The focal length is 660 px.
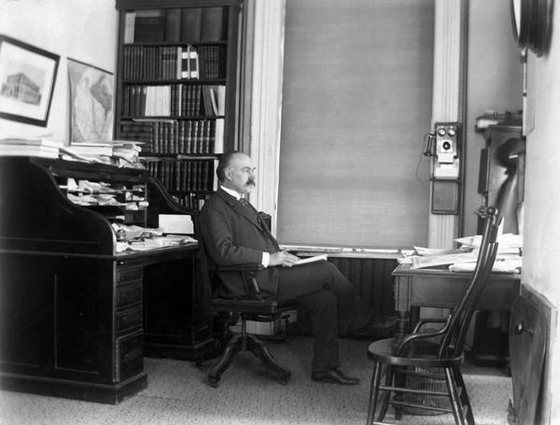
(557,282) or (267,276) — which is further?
(267,276)

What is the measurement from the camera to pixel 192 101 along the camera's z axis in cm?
477

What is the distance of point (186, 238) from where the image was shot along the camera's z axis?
160 inches

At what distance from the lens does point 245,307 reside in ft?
11.3

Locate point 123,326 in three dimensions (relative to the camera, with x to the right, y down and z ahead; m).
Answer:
(-0.79, 0.57, 3.32)

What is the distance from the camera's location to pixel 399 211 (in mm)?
4797

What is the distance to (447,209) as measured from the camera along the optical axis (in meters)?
4.53

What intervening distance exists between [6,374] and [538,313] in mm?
2712

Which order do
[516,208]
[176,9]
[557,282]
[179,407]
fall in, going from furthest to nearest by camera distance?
[176,9]
[516,208]
[179,407]
[557,282]

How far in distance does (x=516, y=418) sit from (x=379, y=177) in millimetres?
2768

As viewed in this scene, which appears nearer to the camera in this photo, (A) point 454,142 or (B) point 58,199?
(B) point 58,199

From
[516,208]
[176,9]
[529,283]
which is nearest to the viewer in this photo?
[529,283]

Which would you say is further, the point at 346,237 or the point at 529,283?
the point at 346,237

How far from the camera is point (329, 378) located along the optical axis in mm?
3596

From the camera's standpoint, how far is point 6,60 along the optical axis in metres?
3.65

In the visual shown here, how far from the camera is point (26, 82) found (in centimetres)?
384

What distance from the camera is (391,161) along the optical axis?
4797 mm

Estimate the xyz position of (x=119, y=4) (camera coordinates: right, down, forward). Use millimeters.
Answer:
(-1183, -1539, 4867)

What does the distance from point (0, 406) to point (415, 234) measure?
293 cm

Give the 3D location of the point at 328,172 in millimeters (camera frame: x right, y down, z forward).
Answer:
(358, -299, 4906)

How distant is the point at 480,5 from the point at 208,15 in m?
1.90

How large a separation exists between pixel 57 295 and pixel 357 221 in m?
2.32

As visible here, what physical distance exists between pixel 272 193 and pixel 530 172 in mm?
2735
